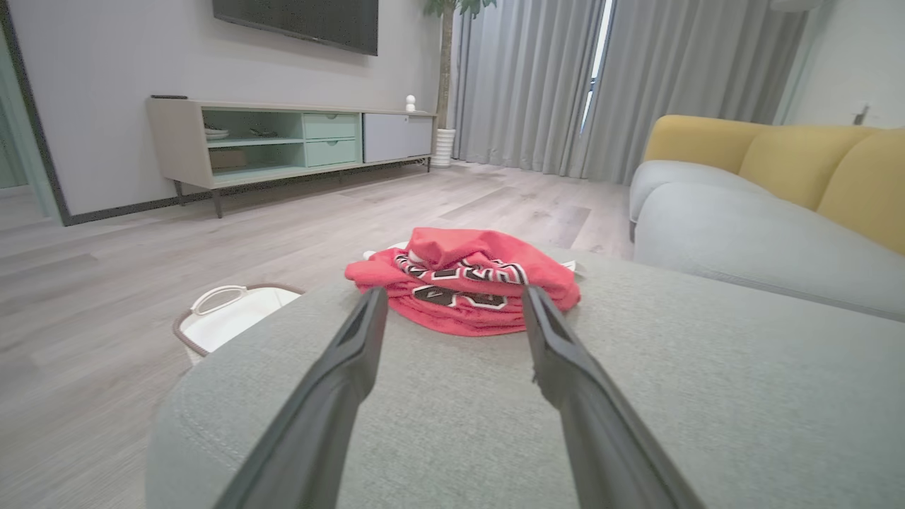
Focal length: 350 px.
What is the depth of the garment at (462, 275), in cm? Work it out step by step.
Actual span ≈ 9.7 cm
Edges: (460, 335), (465, 229)
Span in pixels = √((465 − 460)² + (335 − 229)²) = 106 px
Distance from the camera = focal length × actual span ÷ span in pixels = 350 × 9.7 ÷ 106 = 32.0 cm
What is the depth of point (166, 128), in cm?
150.5
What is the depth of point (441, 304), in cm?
30.7
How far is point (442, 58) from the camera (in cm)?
314.8
